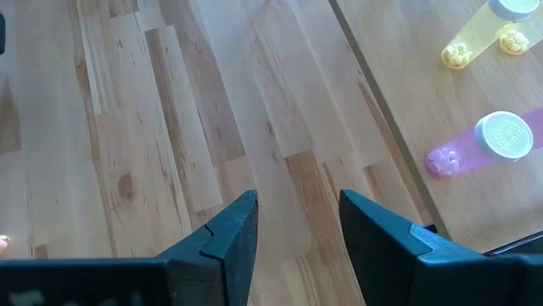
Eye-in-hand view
The approach depth from the fingertips to the pink bottle at (501, 135) is about four centimetres.
To line the gripper up with the pink bottle at (501, 135), it needs to move ten centimetres right.
